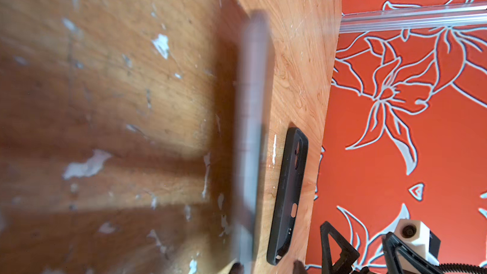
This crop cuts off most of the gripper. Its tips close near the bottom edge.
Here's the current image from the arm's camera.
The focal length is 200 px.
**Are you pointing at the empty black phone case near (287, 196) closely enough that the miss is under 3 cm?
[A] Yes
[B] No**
[B] No

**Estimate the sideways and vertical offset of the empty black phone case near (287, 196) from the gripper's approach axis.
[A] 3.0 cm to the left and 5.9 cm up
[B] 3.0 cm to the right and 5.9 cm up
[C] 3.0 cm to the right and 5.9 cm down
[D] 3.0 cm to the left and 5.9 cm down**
[C] 3.0 cm to the right and 5.9 cm down

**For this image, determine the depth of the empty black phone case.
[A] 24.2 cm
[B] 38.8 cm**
[A] 24.2 cm

